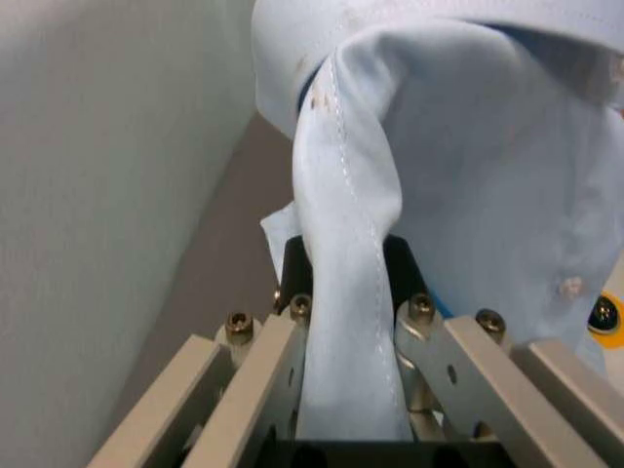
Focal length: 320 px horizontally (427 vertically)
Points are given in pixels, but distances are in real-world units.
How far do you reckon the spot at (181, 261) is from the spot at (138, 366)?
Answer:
16.2 cm
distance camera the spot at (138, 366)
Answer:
52.6 cm
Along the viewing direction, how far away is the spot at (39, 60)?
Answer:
42.3 cm
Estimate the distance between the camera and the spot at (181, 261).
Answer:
62.3 cm
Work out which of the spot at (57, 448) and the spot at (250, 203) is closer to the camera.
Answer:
the spot at (57, 448)
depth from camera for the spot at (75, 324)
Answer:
45.1 cm
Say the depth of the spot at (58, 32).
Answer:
44.6 cm
